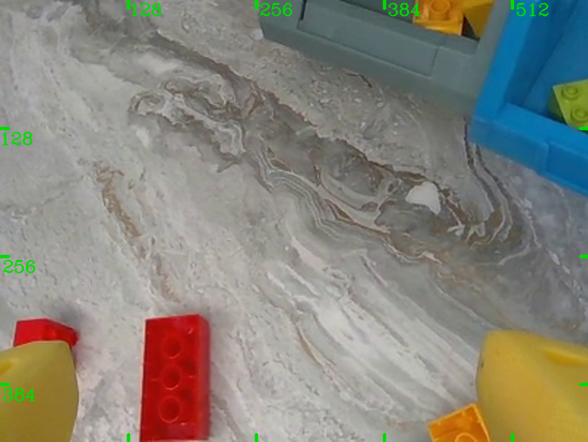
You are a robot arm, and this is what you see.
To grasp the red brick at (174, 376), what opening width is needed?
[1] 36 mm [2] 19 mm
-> 1
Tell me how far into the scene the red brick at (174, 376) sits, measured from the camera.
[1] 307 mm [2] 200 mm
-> 1
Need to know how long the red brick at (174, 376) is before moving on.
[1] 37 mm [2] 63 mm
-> 2
